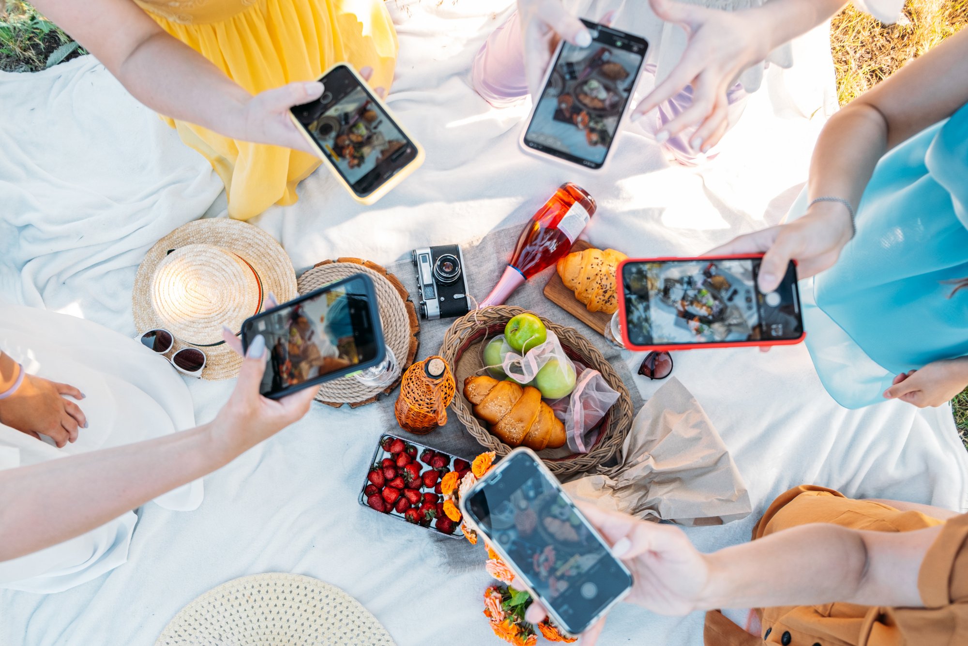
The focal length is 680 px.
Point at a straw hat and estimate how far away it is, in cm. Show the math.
Pixel: (209, 285)
Opposite edges: (137, 330), (277, 243)
Size in pixels = √((277 − 137)² + (330 − 243)²) = 165 px
True size ≈ 30.8 cm
Depth = focal length × true size ÷ size in pixels = 680 × 30.8 ÷ 165 = 126.9 cm
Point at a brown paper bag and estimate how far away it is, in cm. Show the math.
Pixel: (671, 468)
Opposite edges: (566, 483), (738, 471)
Size in pixels = √((738 − 566)² + (483 − 471)²) = 172 px
True size ≈ 30.9 cm
Depth = focal length × true size ÷ size in pixels = 680 × 30.9 ÷ 172 = 122.2 cm
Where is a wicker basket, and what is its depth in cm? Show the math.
Pixel: (574, 349)
Opposite edges: (450, 326), (620, 444)
Size in pixels = √((620 − 450)² + (444 − 326)²) = 207 px
True size ≈ 38.0 cm
Depth = focal length × true size ÷ size in pixels = 680 × 38.0 ÷ 207 = 124.8 cm
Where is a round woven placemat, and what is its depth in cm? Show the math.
Pixel: (388, 317)
Opposite edges: (365, 261), (372, 401)
Size in pixels = √((372 − 365)² + (401 − 261)²) = 140 px
True size ≈ 27.2 cm
Depth = focal length × true size ÷ size in pixels = 680 × 27.2 ÷ 140 = 132.1 cm
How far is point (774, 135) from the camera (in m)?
1.600
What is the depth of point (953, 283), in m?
1.014
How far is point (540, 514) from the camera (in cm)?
94.6
